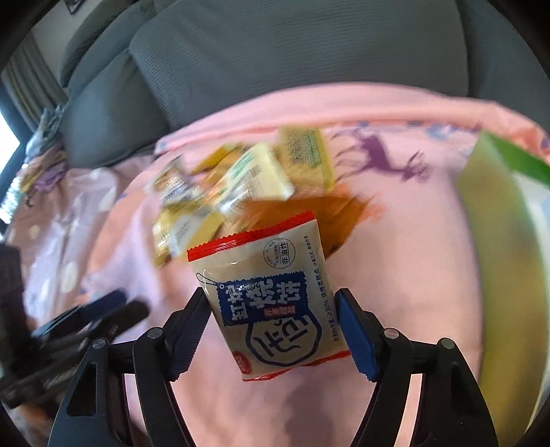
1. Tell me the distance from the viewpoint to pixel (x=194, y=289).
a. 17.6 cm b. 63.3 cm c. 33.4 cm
a.
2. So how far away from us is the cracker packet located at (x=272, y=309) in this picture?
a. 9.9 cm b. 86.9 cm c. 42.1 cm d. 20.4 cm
a.
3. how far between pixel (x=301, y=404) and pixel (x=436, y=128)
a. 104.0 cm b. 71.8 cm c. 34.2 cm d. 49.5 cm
c.
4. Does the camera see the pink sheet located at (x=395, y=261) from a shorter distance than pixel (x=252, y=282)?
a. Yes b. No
b.
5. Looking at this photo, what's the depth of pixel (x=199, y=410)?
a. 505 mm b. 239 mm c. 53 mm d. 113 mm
d.
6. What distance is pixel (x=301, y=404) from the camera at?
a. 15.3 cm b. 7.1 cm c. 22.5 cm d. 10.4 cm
d.
